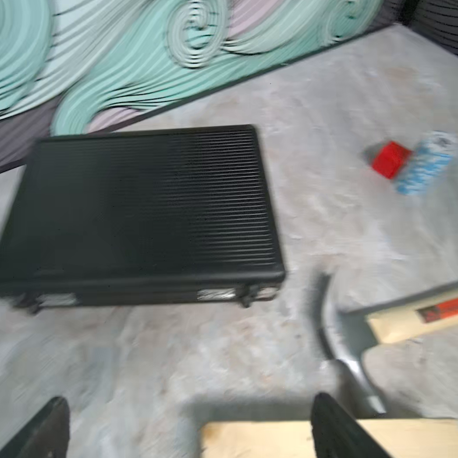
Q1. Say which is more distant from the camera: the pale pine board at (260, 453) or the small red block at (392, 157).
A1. the small red block

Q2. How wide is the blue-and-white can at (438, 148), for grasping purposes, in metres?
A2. approx. 0.04 metres

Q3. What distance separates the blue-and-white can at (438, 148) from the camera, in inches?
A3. approx. 14 inches

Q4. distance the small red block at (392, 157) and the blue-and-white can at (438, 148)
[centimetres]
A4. approx. 5 centimetres

